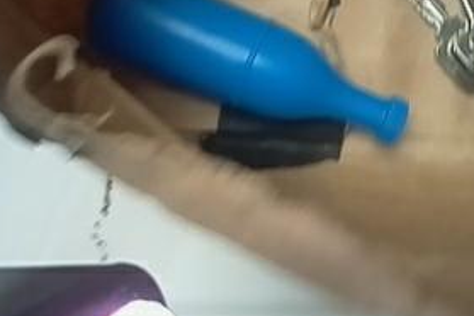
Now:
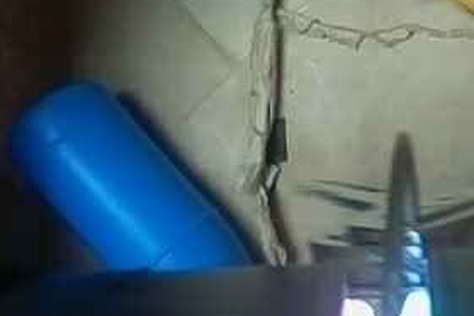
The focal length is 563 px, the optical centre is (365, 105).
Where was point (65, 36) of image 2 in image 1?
out of view
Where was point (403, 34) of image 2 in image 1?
out of view
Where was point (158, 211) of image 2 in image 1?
[254, 34]
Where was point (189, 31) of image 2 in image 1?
out of view
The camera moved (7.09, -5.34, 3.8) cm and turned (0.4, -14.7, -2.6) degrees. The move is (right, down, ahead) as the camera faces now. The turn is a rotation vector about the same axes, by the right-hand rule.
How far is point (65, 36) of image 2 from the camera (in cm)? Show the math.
Same point in image 1: out of view, so can't triangulate
Estimated depth ≈ 18.3 cm
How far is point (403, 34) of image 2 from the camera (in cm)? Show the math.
Same point in image 1: out of view, so can't triangulate
Estimated depth ≈ 16.5 cm
